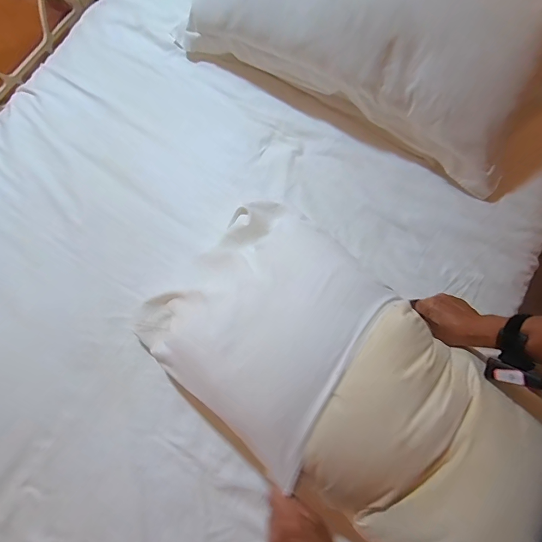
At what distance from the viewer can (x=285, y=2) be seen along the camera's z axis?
66.5 centimetres

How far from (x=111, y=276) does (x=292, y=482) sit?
55.3 centimetres

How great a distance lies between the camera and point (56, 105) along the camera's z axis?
886mm

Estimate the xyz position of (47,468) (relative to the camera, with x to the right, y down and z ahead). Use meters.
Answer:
(-0.434, 0.383, 0.669)

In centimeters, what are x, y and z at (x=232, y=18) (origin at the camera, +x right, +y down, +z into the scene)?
(-8.6, -55.9, 76.2)

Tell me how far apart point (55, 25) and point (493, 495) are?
6.754ft

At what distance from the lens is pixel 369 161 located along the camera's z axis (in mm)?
832

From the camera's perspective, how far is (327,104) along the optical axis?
2.916 feet

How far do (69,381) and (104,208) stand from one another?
39.0 cm

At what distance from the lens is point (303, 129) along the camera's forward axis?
33.79 inches

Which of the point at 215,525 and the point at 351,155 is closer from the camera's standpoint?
the point at 215,525

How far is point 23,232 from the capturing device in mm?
802

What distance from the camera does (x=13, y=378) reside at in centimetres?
70.1

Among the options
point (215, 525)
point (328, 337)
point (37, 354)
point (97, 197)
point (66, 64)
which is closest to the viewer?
point (328, 337)

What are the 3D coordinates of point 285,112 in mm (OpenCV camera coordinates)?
(36, -400, 867)

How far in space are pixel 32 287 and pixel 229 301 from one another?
495mm

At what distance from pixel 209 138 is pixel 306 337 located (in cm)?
59.1

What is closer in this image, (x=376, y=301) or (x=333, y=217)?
(x=376, y=301)

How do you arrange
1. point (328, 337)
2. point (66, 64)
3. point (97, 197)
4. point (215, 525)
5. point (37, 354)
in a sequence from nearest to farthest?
point (328, 337)
point (215, 525)
point (37, 354)
point (97, 197)
point (66, 64)

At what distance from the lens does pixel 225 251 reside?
70.4 centimetres

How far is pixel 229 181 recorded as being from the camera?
844mm

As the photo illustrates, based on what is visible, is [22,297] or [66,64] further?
[66,64]

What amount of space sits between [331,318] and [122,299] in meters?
0.468
